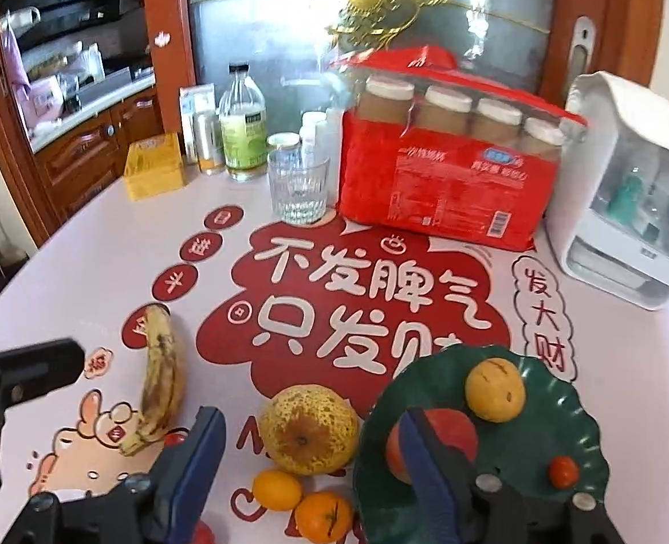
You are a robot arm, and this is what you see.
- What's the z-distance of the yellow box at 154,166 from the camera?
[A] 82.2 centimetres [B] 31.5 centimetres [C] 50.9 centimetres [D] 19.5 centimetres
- C
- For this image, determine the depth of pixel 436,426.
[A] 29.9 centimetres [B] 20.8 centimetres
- B
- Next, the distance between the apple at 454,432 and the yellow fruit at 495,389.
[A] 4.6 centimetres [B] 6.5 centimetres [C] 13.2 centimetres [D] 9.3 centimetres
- B
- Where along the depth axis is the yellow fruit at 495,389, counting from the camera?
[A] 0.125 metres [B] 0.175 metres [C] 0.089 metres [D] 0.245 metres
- D
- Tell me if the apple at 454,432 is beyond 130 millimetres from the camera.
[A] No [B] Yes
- B
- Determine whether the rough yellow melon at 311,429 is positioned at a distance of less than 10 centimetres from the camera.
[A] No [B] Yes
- A
